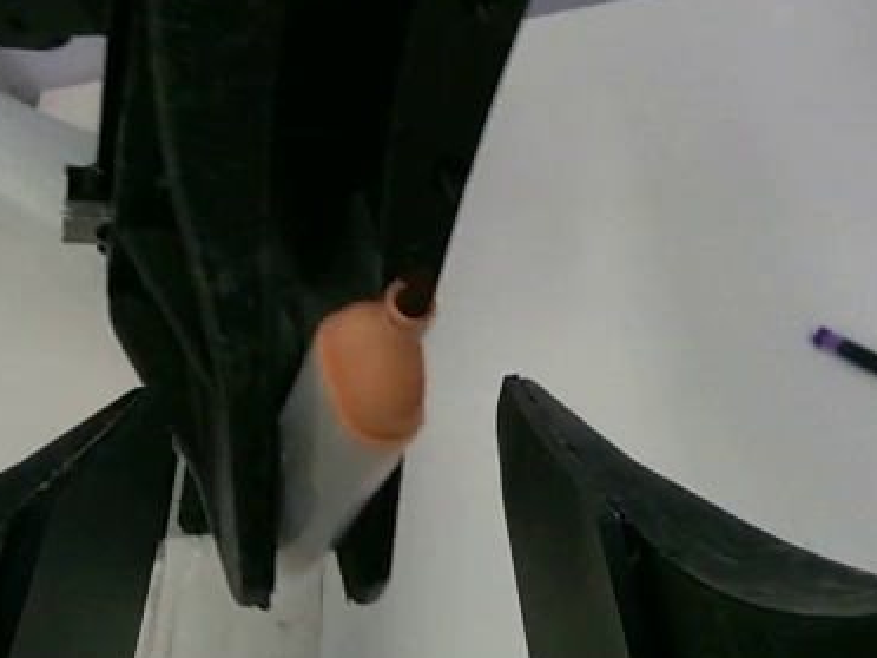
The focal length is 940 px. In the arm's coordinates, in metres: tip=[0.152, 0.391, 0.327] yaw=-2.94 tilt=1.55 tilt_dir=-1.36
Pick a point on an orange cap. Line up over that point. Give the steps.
Orange cap: at (368, 345)
Spot straight below the gripper: (332, 400)
Error right in the picture ≈ 0.010 m
Error up in the picture ≈ -0.001 m
Picture right, in the arm's axes = (cos(yaw), sin(yaw)) = (cos(-2.94), sin(-2.94)) = (-0.980, -0.200)
Picture up, in the arm's axes = (-sin(yaw), cos(yaw)) = (0.200, -0.980)
Move = error right * picture right + error up * picture up = 0.010 * (-0.980, -0.200) + (-0.001) * (0.200, -0.980) = (-0.010, -0.001) m
New position = tip + move = (0.152, 0.391) + (-0.010, -0.001) = (0.142, 0.390) m
Length of the move = sqrt((-0.010)^2 + (-0.001)^2) = 0.010 m
Already lined up (within 0.02 m)? 0.010 < 0.02, so yes
